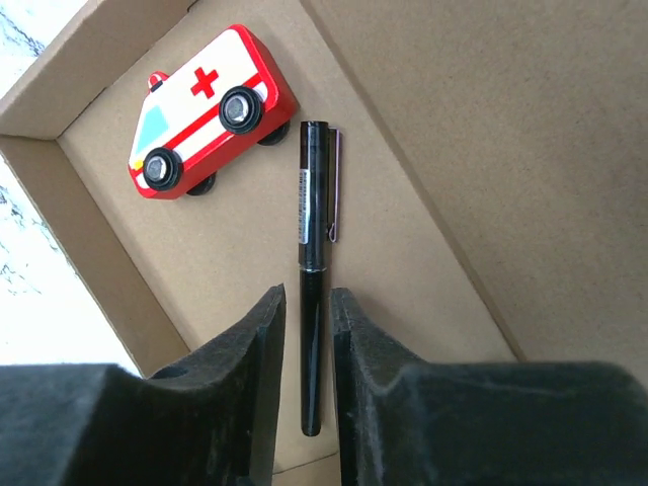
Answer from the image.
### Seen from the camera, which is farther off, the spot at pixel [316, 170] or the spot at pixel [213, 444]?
Between the spot at pixel [316, 170] and the spot at pixel [213, 444], the greater distance from the camera belongs to the spot at pixel [316, 170].

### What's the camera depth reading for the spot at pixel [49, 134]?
In camera coordinates, the spot at pixel [49, 134] has a depth of 175 mm.

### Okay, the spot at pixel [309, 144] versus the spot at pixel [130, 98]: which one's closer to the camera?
Of the two, the spot at pixel [309, 144] and the spot at pixel [130, 98], the one nearest the camera is the spot at pixel [309, 144].

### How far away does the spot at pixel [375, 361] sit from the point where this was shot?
The camera sees the spot at pixel [375, 361] at a depth of 78 mm.

